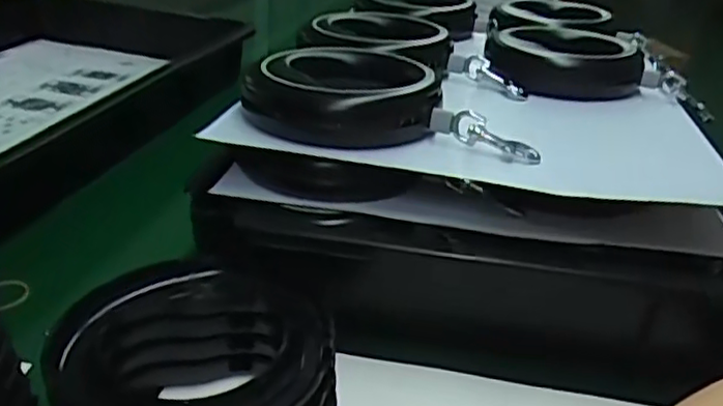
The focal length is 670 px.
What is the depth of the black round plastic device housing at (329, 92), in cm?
45.1
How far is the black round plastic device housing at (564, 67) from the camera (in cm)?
58.4
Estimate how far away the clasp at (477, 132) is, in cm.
41.8
